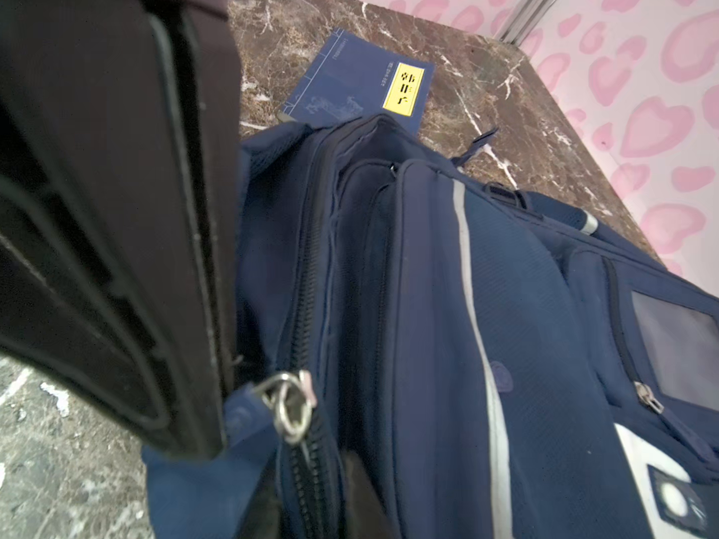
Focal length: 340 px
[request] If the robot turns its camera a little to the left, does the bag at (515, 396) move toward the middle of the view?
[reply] no
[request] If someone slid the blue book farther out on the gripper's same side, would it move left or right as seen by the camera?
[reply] right
